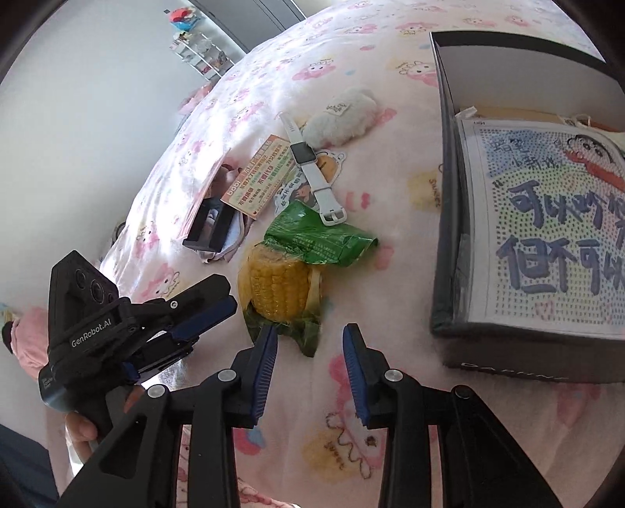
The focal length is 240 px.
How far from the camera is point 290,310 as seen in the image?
6.58 inches

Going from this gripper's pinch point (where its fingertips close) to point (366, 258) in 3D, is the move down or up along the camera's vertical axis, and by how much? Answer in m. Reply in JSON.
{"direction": "up", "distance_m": 0.043}

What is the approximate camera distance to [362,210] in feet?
0.64

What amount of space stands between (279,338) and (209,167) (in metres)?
0.33

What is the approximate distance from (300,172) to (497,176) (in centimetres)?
19.9

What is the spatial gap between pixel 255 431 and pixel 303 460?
4.5 centimetres

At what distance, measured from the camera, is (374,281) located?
16.5 cm

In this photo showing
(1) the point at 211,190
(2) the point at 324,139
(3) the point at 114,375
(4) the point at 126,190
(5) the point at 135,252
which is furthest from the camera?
(4) the point at 126,190

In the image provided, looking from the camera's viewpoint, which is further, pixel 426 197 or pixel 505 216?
pixel 426 197

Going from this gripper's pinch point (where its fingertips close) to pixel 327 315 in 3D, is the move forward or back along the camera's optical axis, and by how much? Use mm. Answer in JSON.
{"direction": "forward", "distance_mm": 43}

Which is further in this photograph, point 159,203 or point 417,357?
point 159,203

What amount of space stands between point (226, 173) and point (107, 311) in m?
0.27

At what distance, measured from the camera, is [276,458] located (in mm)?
138

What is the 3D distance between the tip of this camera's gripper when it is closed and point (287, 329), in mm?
46

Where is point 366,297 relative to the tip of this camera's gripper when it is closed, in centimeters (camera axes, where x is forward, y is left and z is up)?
(3.4, -3.9, 1.6)

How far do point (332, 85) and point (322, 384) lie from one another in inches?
14.98

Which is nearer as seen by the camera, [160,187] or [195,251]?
[195,251]

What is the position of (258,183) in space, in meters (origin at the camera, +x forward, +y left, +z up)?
(0.265, 0.059, 0.097)

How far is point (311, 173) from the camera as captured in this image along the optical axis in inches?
9.19

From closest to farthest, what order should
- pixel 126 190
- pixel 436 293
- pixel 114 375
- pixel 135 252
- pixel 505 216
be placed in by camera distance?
pixel 436 293 → pixel 505 216 → pixel 114 375 → pixel 135 252 → pixel 126 190

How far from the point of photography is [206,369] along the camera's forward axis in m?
0.18

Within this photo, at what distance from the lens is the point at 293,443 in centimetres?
13.6

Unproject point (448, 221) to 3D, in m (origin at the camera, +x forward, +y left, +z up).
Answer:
(0.052, -0.035, 0.011)

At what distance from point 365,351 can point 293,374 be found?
8.7cm

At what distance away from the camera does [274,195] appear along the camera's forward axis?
0.852 feet

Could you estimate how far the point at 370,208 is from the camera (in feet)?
0.62

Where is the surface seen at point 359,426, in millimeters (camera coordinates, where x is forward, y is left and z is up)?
(121, -31, -96)
